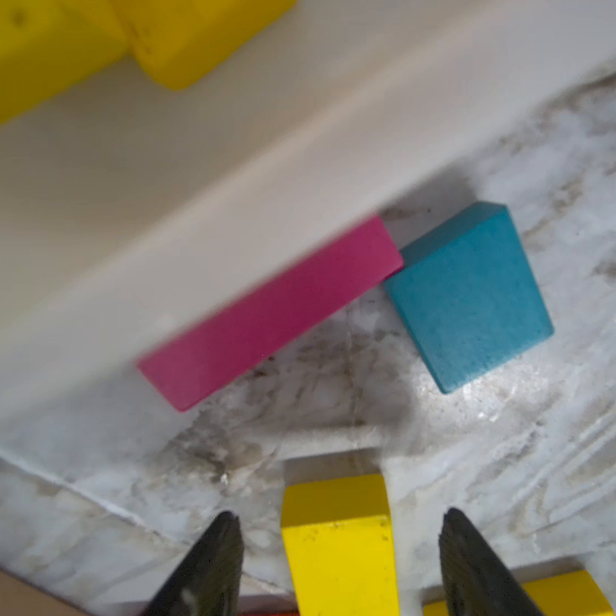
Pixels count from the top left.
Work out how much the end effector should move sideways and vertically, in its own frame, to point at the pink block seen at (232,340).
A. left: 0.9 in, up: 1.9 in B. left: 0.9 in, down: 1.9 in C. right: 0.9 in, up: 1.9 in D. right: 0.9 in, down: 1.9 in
A.
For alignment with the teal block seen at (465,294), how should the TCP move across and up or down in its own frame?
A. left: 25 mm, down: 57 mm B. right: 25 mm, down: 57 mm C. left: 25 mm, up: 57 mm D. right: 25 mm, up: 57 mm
D.
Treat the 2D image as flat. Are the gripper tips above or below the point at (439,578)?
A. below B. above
B.
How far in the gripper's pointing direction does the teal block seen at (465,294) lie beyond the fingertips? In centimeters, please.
0.9 cm
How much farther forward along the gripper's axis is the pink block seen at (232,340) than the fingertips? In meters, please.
0.005 m
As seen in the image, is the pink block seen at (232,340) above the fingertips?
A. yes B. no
A.
